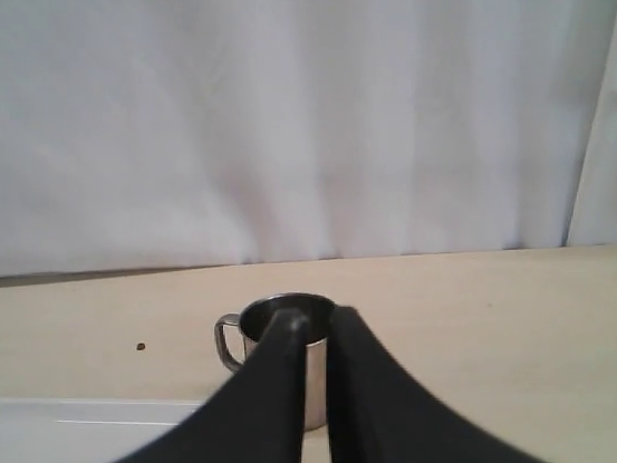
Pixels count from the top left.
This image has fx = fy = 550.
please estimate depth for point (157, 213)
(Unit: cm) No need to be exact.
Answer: approx. 69 centimetres
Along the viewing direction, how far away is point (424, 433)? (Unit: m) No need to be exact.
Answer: approx. 0.07 metres
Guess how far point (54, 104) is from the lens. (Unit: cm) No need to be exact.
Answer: approx. 62 centimetres
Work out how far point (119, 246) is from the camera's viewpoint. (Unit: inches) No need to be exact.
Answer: approx. 28 inches
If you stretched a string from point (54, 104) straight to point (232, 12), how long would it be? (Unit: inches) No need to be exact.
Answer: approx. 9 inches
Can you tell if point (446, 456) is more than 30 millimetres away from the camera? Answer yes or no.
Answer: yes
